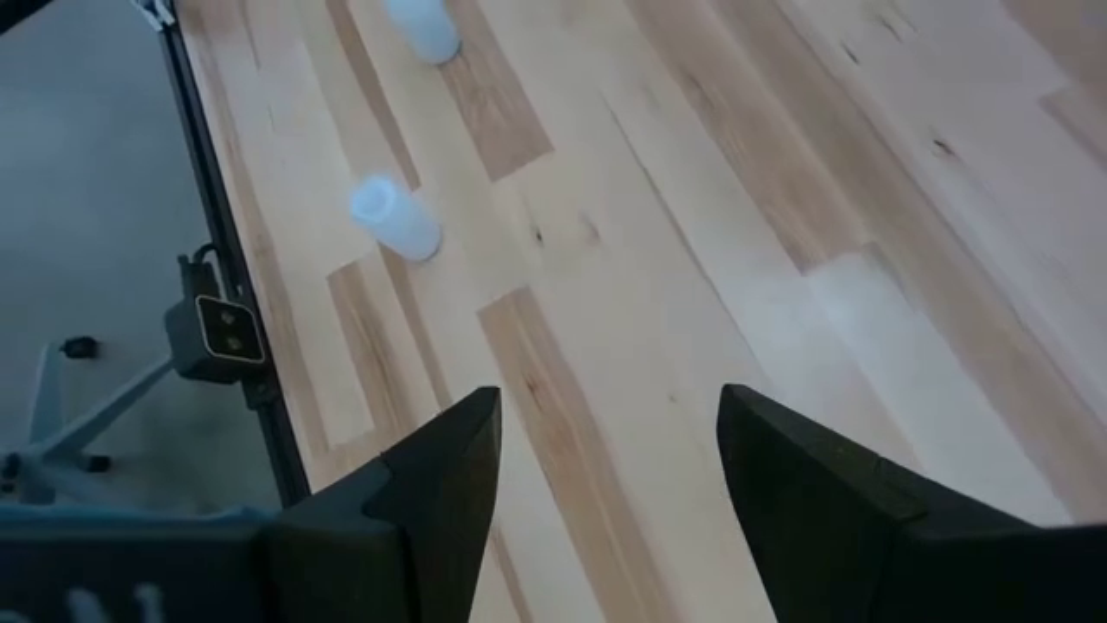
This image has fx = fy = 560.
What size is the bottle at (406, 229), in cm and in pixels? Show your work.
True size ~ 6.2 cm
Edge pixels: (361, 187), (433, 254)
Size in pixels = sqrt((433 - 361)**2 + (254 - 187)**2) = 98 px
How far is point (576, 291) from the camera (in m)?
0.336
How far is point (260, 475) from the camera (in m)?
1.225
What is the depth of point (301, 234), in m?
0.397
